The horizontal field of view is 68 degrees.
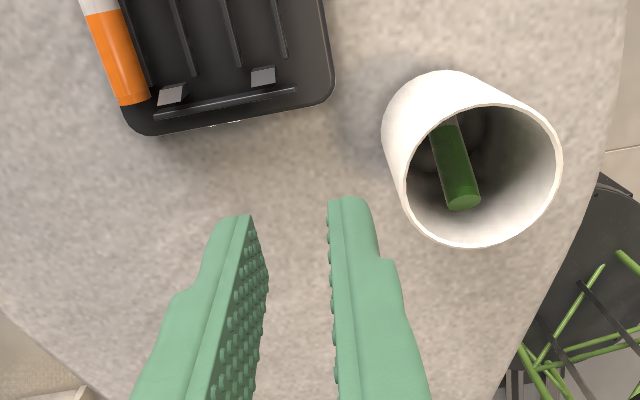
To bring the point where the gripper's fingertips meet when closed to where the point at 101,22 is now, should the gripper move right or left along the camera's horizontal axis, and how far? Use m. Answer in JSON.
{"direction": "left", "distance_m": 0.079}

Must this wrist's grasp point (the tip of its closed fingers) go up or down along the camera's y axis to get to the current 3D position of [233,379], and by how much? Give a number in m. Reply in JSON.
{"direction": "down", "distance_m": 0.028}

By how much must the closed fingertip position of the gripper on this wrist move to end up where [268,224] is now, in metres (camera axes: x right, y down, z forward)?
(-0.022, 0.009, 0.113)

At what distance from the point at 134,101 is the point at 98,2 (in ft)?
0.129

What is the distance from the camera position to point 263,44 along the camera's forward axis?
8.00 inches

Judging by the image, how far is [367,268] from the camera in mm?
94

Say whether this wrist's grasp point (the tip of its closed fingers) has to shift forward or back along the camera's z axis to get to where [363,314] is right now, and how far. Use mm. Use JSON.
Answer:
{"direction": "back", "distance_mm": 63}

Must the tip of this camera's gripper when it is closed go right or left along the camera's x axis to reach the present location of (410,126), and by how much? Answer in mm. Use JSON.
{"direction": "right", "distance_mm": 41}

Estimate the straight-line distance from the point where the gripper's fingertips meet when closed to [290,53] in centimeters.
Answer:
9.0

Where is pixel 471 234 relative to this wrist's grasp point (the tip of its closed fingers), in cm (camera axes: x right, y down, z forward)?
(6.8, 0.9, 4.5)

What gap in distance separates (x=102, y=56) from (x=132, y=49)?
0.040 ft

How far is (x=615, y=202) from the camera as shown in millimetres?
953

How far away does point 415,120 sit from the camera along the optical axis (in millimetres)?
176

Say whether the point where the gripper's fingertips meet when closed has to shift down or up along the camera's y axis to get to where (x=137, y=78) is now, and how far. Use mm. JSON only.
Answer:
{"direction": "up", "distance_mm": 56}

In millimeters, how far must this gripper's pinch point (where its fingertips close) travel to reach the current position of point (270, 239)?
120

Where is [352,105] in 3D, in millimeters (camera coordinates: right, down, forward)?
(16, -46, 231)

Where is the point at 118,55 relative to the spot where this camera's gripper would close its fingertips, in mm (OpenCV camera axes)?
(-75, -63, 46)

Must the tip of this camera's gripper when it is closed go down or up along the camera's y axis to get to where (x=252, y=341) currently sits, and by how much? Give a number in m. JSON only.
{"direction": "down", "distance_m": 0.027}

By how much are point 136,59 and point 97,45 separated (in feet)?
0.050

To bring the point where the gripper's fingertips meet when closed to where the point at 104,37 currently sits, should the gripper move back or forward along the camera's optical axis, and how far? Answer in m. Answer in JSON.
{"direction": "forward", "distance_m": 0.042}
